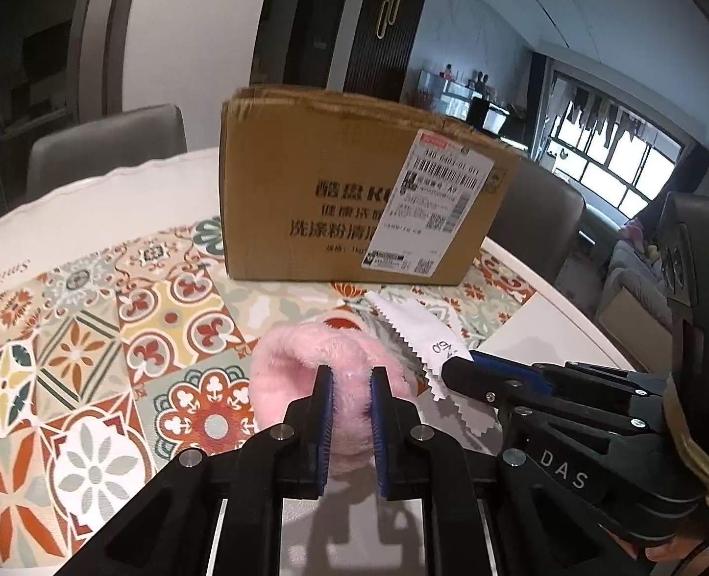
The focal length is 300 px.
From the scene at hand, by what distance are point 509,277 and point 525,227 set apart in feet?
0.489

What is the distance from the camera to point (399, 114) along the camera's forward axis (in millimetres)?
300

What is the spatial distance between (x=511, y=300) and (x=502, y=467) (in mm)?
290

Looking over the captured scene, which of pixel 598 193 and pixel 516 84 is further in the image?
pixel 598 193

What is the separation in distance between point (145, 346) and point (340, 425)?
0.157 meters

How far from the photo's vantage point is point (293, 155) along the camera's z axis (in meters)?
0.182

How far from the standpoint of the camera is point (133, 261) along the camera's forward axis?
0.239 m

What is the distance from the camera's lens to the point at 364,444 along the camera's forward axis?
119mm

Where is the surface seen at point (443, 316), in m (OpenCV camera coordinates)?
(0.082, 0.026, 0.268)

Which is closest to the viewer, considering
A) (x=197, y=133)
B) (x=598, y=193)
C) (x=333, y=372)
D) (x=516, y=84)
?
(x=333, y=372)

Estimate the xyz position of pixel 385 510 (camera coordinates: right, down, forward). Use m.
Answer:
(0.018, 0.123, 0.133)

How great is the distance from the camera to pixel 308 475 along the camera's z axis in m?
0.066

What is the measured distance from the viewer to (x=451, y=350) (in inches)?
6.47

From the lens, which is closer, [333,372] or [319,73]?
[333,372]

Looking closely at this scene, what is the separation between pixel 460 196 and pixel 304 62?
3.291 meters

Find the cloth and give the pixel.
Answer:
(419,339)

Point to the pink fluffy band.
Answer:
(306, 358)

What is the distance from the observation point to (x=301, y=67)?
8.366ft

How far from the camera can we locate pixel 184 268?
0.247 m
